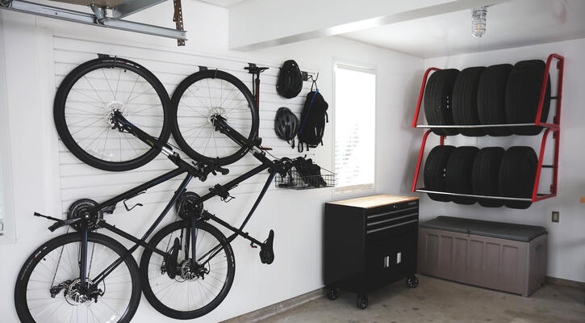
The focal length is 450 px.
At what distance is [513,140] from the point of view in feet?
16.5

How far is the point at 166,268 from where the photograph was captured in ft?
9.94

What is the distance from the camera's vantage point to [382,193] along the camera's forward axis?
5094mm

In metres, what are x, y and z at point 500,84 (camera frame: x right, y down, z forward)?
(2.03, -0.75, 4.35)

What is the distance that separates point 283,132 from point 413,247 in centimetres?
195

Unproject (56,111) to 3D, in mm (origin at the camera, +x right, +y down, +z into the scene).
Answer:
(-1390, -293, 2637)

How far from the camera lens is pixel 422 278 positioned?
5.07 m

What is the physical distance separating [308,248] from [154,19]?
2.41 metres

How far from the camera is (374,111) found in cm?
493

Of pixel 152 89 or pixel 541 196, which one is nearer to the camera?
pixel 152 89

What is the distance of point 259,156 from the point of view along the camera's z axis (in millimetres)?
3486

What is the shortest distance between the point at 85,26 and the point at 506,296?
439cm

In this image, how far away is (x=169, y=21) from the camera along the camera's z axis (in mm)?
3156

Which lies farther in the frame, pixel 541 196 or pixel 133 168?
pixel 541 196

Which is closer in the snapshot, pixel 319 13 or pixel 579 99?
pixel 319 13

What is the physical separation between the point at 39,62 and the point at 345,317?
3.05 metres

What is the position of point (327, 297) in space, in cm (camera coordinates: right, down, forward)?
(34, 134, 439)

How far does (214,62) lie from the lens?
3.44 m

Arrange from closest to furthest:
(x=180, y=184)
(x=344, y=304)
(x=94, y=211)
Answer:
(x=94, y=211) → (x=180, y=184) → (x=344, y=304)

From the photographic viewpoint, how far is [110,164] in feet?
9.35

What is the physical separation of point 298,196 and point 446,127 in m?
1.84

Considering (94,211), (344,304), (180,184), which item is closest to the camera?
(94,211)

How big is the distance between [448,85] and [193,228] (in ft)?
10.4
